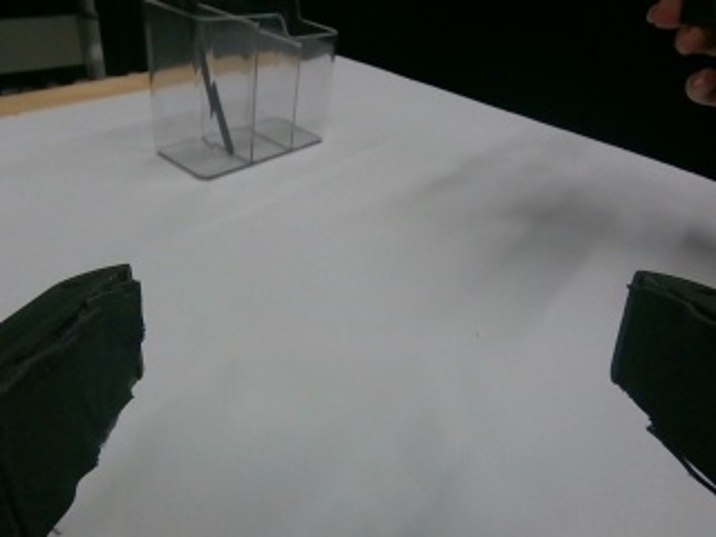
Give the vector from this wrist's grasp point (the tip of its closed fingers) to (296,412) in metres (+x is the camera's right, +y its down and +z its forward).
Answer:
(-0.028, 0.050, 0.075)

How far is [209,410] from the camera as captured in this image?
18.1 centimetres

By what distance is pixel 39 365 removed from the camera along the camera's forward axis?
0.058 metres

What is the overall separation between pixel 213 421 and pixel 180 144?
0.213 m

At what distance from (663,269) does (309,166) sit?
0.827ft

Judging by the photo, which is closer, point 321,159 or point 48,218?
point 48,218

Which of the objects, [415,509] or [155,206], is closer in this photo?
[415,509]

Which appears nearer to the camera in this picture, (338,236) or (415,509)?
(415,509)

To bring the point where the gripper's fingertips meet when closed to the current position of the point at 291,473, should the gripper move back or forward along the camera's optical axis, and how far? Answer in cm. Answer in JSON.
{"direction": "forward", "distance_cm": 5.4}

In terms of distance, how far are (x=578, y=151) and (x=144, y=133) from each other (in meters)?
0.400

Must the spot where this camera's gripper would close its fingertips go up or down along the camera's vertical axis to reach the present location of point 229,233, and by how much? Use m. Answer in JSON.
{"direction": "up", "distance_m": 0.026}

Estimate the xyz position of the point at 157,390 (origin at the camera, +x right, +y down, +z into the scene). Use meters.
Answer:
(-0.078, 0.048, 0.184)

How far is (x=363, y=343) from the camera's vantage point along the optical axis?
0.224m

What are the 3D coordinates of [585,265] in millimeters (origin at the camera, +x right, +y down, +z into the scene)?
(144, -2, 316)

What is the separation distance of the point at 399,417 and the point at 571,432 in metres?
0.073

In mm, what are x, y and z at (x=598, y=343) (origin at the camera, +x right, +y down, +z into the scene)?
(123, 39, 255)

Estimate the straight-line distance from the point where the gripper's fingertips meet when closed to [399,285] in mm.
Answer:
153

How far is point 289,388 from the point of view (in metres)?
0.196

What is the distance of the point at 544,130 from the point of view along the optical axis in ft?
1.707

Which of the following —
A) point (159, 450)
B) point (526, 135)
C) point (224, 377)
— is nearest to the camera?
point (159, 450)

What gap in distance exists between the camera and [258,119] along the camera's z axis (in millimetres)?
333

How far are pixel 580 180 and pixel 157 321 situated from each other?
36.8cm

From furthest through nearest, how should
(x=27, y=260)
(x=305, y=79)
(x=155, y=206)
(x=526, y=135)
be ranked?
(x=526, y=135)
(x=305, y=79)
(x=155, y=206)
(x=27, y=260)

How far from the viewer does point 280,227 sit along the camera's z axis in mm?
290

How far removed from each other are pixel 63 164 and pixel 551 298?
315 mm

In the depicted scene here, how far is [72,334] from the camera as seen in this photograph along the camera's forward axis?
0.212ft

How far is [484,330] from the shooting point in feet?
0.812
